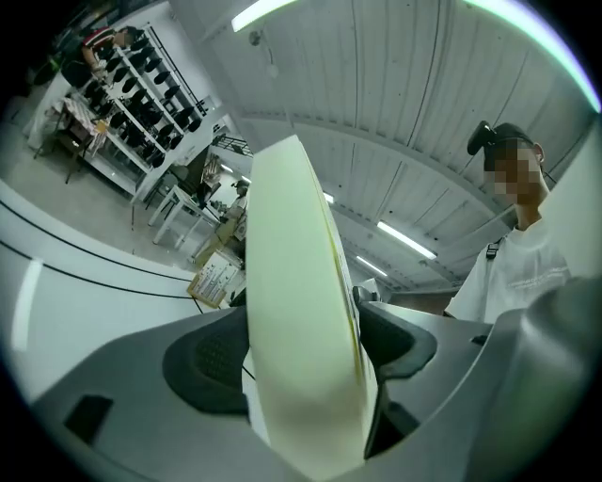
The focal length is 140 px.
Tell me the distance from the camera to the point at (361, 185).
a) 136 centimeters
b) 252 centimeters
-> b
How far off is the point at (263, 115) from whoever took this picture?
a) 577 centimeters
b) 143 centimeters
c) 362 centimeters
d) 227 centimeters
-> d
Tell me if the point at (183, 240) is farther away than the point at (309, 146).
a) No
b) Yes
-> a
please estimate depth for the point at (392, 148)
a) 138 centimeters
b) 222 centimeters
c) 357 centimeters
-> a
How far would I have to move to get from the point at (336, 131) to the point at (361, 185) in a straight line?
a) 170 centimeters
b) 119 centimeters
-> b
